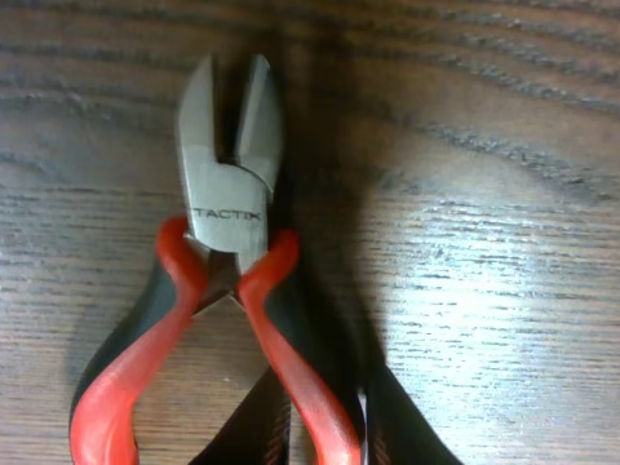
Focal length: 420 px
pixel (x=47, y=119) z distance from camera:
7.1 cm.
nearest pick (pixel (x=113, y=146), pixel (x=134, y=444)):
Pixel (x=113, y=146).
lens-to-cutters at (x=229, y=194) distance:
7.1 cm.
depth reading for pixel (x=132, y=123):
7.0 cm.
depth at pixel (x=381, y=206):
7.6 cm.
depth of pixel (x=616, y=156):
6.9 cm.
